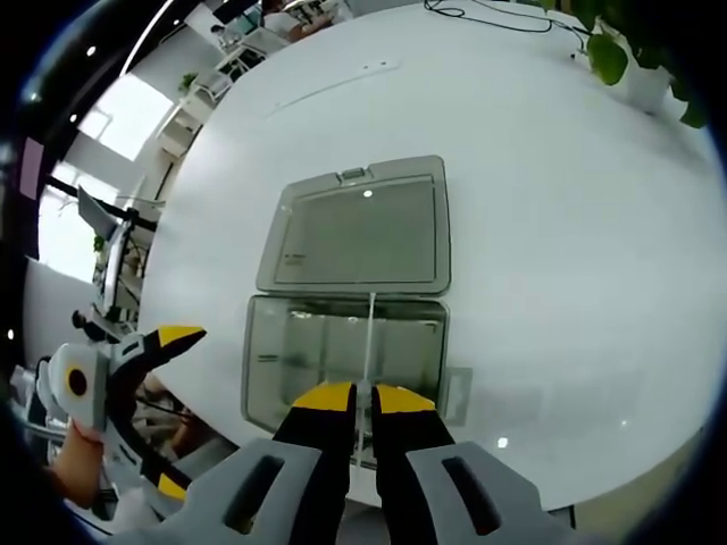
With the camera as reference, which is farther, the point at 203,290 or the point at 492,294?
the point at 203,290

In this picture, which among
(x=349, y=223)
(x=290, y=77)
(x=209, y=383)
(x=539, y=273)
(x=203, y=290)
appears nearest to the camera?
(x=539, y=273)

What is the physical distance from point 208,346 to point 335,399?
10.95 inches

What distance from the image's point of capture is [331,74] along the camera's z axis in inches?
13.39

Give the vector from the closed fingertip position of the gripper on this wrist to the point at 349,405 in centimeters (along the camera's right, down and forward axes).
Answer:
(-1.0, -0.8, -3.4)

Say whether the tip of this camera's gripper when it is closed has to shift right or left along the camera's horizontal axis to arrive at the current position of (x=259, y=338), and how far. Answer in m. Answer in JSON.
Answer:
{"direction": "left", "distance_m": 0.097}

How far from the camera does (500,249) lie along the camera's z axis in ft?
0.545

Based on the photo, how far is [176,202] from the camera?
0.485 metres

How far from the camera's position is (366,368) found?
0.589ft

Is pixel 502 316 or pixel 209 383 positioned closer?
pixel 502 316

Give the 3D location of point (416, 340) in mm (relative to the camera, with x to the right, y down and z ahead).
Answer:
(39, 46, 175)

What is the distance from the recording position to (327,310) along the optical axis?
205 millimetres

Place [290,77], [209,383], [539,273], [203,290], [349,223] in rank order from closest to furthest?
[539,273] < [349,223] < [209,383] < [203,290] < [290,77]

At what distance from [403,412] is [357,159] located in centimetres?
24.7

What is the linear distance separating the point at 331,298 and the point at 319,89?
15.77 inches

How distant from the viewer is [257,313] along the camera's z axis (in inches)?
7.58

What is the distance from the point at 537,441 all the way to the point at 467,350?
10.1 cm

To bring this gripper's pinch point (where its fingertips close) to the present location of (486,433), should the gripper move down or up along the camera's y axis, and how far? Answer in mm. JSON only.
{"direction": "down", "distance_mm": 54}

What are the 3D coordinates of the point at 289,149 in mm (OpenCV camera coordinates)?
(-111, -190, 306)

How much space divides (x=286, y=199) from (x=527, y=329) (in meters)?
0.247

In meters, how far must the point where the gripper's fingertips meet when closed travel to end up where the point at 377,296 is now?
0.058

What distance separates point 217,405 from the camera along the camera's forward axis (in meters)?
0.248

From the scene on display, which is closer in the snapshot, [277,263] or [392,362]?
[392,362]

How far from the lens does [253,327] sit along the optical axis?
0.189m

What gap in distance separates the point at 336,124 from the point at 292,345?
28.3 cm

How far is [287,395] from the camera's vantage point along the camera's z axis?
206 millimetres

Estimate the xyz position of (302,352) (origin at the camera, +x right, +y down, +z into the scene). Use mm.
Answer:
(-57, 69, 211)
